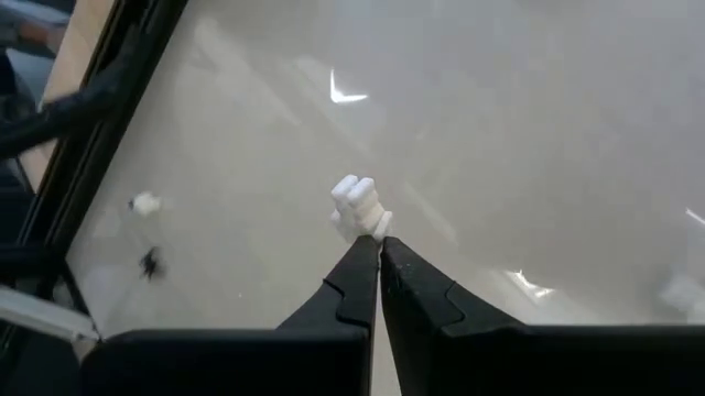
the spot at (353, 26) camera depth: 22.6 cm
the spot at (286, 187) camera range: 25.2 cm
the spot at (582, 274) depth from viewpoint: 16.4 cm
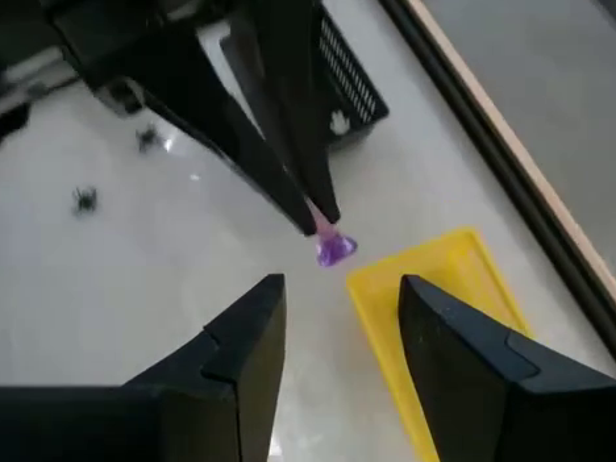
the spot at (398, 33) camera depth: 47.2 cm
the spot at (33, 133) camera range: 47.3 cm
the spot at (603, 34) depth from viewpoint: 141.9 cm
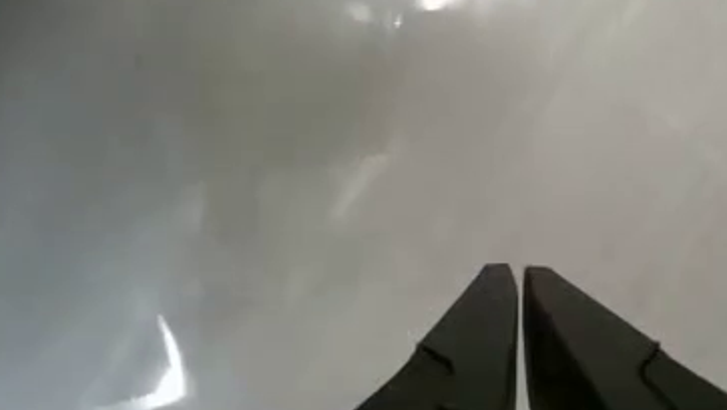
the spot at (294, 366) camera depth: 17.4 cm
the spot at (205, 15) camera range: 14.1 cm
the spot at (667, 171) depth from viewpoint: 17.2 cm
